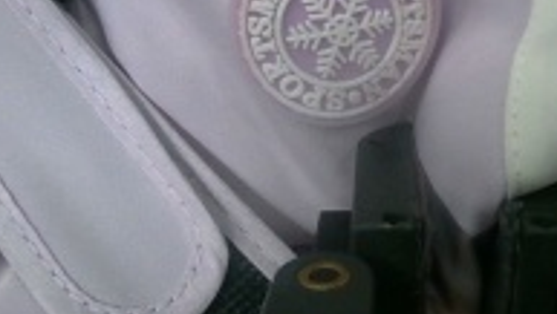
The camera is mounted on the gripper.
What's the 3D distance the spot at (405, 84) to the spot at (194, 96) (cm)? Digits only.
2.8

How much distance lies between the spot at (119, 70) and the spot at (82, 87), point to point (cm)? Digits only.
0.6

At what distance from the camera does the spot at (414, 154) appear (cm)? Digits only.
8.5

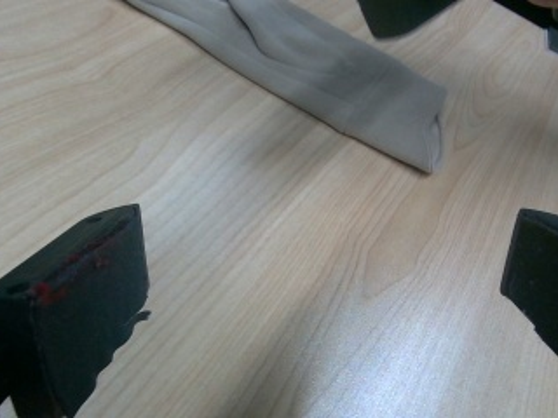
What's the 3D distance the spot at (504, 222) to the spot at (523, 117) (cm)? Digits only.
11.0

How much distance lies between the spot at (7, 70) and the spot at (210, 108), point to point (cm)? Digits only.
10.2

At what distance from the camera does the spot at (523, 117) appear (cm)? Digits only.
27.3

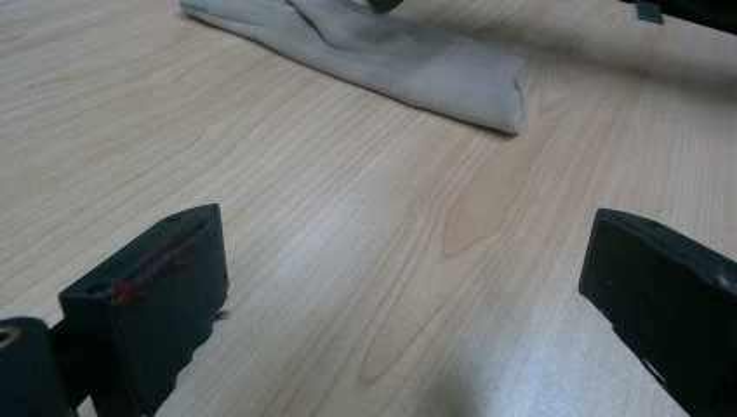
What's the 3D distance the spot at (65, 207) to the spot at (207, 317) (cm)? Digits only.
11.6

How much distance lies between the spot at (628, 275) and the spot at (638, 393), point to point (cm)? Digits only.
7.5

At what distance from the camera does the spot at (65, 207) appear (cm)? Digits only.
15.0

